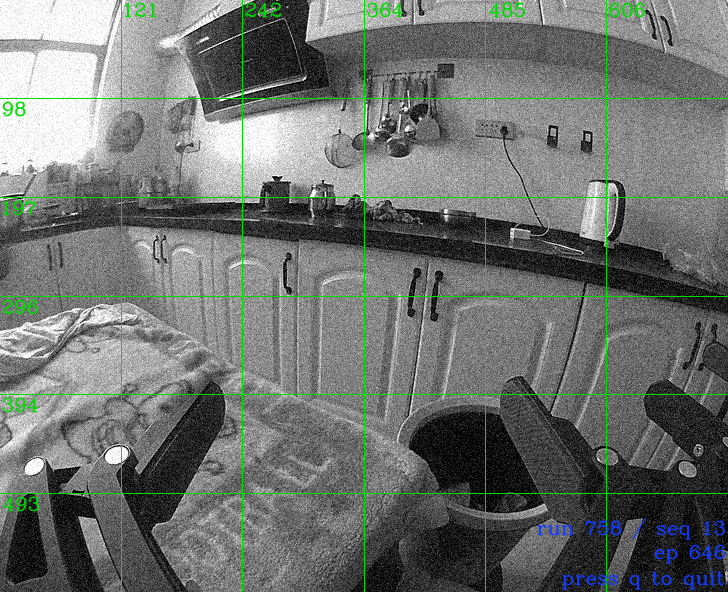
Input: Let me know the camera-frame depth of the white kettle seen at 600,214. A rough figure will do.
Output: 90 cm
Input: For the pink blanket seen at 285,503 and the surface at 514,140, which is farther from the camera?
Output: the surface at 514,140
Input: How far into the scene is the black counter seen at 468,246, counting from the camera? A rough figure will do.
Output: 76 cm
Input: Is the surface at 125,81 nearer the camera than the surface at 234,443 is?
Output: nope
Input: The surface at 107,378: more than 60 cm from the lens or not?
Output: nope
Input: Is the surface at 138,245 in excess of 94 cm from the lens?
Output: yep
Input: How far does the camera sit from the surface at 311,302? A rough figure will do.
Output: 102 cm
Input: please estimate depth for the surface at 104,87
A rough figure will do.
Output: 146 cm
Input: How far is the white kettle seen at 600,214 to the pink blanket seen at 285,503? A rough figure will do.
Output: 116 cm
